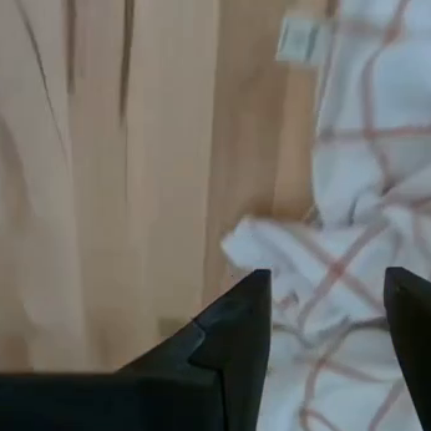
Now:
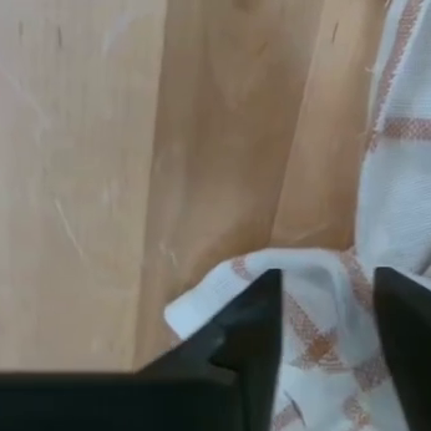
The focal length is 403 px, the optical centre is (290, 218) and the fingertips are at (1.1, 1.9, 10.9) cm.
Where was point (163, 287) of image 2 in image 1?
[219, 228]
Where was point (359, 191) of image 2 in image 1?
[312, 172]
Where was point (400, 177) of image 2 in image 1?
[333, 162]
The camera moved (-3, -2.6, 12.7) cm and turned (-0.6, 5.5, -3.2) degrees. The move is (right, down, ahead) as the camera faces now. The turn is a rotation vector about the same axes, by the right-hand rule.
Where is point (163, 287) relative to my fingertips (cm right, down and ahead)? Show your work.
In image 1: (219, 228)
Lens distortion: small
With the camera's turn undone = (219, 228) rotated by (0.6, -5.5, 3.2) degrees = (178, 219)
Parallax in y = 219 - 287 = -68 px
Pixels from centre = 219 - 218 = 1 px
Depth = (focal length * move down - pixels from centre * move ahead) / parallax = (403 * (-2.6) - 1 * 12.7) / (-68) = (-1047.8 - 12.7) / (-68) = -1060.5 / (-68) = 15.6 cm
Right of the camera = (x - centre x) * depth / focal length = (163 - 290) * 15.6 / 403 = -4.9 cm
Down from the camera = (y - centre y) * depth / focal length = (287 - 218) * 15.6 / 403 = 2.7 cm
From the fingertips = (right, down, depth) - fingertips = (-4.9, 2.7, 15.6) - (1.1, 1.9, 10.9) = (-6.0, 0.8, 4.7) cm
Between the fingers? no
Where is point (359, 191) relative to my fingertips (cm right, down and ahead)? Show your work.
In image 1: (312, 172)
Lens distortion: small
With the camera's turn undone = (312, 172) rotated by (0.6, -5.5, 3.2) degrees = (276, 168)
Parallax in x = 276 - 359 = -83 px
Pixels from centre = 276 - 290 = -14 px
Depth = (focal length * move right - pixels from centre * move ahead) / parallax = (403 * (-3) - (-14) * 12.7) / (-83) = (-1209 - (-177.8)) / (-83) = -1031.2 / (-83) = 12.4 cm
Right of the camera = (x - centre x) * depth / focal length = (359 - 290) * 12.4 / 403 = 2.1 cm
Down from the camera = (y - centre y) * depth / focal length = (191 - 218) * 12.4 / 403 = -0.8 cm
From the fingertips = (right, down, depth) - fingertips = (2.1, -0.8, 12.4) - (1.1, 1.9, 10.9) = (1.0, -2.7, 1.5) cm
Between the fingers? no
